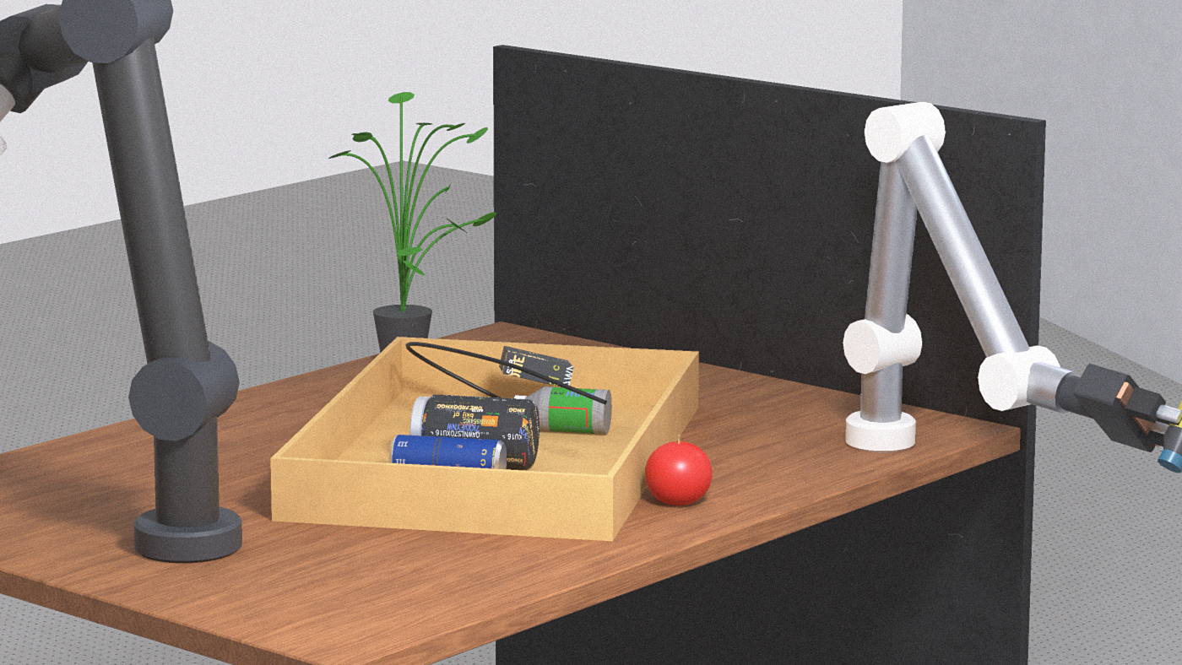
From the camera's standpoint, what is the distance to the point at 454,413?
426.0 cm

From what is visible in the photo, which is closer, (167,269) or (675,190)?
(167,269)

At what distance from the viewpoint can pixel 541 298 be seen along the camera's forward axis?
4984mm

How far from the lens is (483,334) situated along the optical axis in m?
4.967

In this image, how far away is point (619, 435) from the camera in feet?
14.553

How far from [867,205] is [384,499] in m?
0.873

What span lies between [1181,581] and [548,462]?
2597mm

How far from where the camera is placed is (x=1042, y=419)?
7.750m

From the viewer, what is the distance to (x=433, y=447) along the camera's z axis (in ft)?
13.813

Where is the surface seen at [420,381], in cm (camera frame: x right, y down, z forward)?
(-22.4, 6.5, 463.7)

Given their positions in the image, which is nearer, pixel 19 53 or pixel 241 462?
pixel 19 53

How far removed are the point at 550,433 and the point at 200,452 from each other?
649 millimetres

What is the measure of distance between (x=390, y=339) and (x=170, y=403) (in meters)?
0.901

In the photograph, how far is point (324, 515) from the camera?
4068 mm

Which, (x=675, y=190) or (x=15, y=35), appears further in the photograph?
(x=675, y=190)

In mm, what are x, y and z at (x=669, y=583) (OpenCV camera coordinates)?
(110, 349, 4923)

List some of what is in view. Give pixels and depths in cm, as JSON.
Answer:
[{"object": "box", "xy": [536, 364], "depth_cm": 445.0}]

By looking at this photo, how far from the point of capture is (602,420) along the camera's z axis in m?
4.414
